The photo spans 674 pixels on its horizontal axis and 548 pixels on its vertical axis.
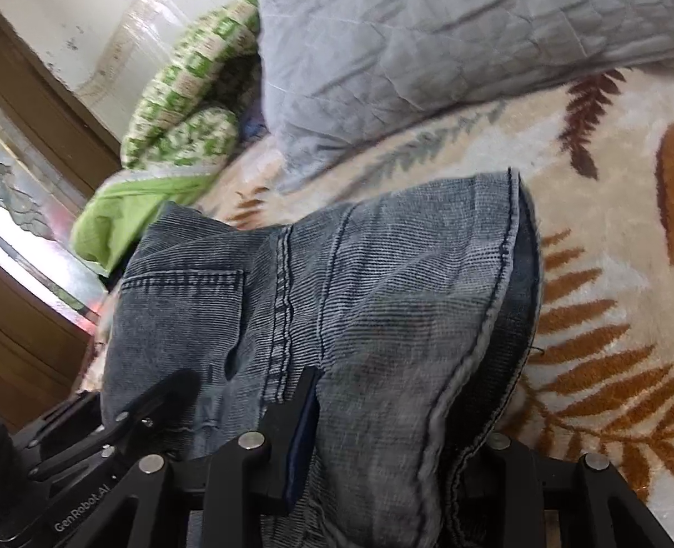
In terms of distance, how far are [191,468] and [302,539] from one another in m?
0.05

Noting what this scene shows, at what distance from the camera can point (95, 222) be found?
0.54 m

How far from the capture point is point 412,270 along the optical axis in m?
0.10

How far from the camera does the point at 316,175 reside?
1.236 feet

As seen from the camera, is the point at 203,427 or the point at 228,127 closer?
the point at 203,427

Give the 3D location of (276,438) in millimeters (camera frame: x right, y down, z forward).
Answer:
(-16, 42, 80)

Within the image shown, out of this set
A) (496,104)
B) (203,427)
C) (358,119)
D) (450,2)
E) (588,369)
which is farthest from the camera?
(358,119)

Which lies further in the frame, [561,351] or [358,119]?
[358,119]

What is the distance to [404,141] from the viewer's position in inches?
12.14

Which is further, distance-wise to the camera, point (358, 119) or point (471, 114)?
point (358, 119)

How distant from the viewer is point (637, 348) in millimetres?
101

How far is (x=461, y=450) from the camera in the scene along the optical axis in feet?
0.23

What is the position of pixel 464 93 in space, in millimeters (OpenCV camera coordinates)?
(110, -164, 260)

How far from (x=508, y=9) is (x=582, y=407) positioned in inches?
10.80

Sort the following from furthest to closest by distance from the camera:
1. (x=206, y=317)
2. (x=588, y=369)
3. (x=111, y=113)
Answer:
(x=111, y=113) → (x=206, y=317) → (x=588, y=369)

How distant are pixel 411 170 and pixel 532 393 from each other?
20.7 centimetres

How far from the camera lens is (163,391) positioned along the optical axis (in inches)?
5.84

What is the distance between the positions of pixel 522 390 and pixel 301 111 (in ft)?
1.06

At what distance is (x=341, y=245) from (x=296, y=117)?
0.26 meters

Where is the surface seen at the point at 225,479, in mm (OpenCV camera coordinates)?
(-25, 44, 61)

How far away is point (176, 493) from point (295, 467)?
0.101 feet

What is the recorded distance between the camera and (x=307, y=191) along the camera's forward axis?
369 mm

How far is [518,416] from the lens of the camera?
0.399ft
